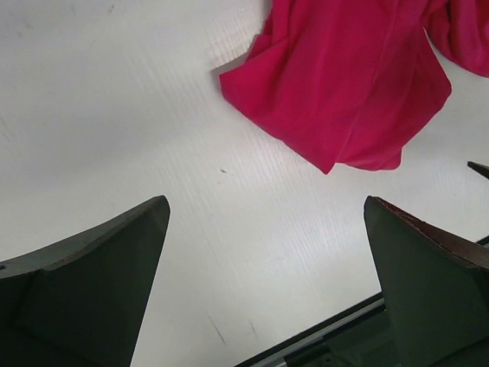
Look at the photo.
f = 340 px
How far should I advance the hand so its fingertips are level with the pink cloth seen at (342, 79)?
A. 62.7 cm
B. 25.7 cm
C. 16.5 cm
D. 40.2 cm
C
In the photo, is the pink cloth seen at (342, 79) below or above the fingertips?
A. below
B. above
B
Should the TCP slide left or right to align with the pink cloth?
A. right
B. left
A
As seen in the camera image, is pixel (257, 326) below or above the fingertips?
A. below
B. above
A
